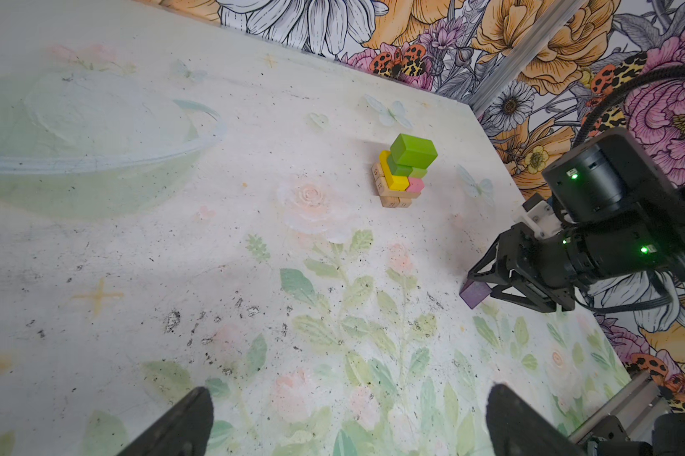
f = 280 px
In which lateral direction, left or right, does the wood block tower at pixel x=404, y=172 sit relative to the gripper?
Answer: I'm going with right.
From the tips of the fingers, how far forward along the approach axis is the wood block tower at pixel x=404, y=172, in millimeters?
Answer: Approx. 365 millimeters.
